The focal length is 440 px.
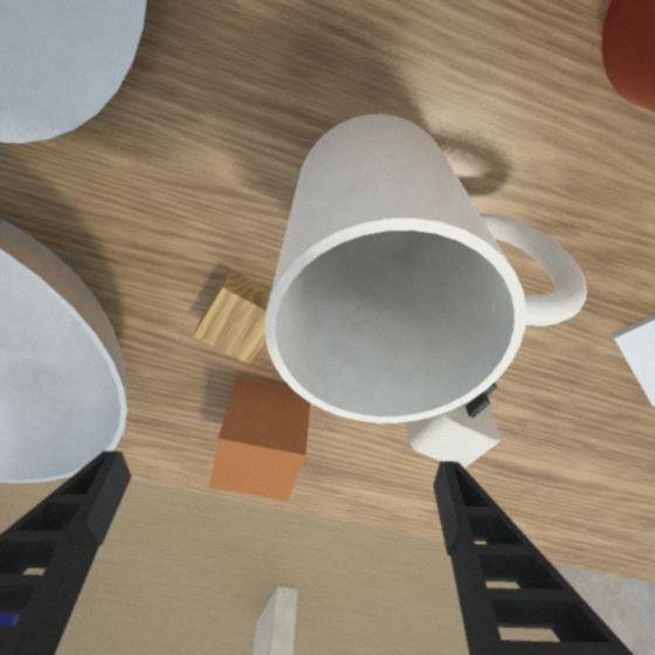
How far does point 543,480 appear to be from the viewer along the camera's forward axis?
13.96 inches

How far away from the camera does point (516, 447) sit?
1.084ft

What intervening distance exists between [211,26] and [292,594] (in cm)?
239.5

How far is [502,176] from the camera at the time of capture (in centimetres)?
20.7

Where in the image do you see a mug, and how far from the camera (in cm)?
(400, 288), 20.8 cm

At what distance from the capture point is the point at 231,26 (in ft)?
0.57

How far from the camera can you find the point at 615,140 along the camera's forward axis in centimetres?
19.6

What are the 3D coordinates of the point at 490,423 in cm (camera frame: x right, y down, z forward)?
(10.0, 5.9, 26.8)

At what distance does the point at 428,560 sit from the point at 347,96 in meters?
2.11

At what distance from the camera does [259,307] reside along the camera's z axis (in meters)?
0.23

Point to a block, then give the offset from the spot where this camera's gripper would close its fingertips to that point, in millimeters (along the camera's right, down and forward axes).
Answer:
(235,317), offset (-39, -41, 128)

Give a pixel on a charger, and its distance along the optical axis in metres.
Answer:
(457,432), 0.253 metres

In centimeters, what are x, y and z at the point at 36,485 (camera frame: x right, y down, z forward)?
(-109.6, 59.8, 165.2)

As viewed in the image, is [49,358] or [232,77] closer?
[232,77]

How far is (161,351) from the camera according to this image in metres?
0.28

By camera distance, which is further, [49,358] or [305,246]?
[49,358]

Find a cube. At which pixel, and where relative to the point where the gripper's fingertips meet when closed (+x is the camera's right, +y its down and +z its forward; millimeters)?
[261, 440], offset (-28, 31, 148)

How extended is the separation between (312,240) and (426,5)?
0.12m

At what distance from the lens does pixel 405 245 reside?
0.23 meters

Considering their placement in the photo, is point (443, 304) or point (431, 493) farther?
point (431, 493)

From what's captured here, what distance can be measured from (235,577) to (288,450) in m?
2.17
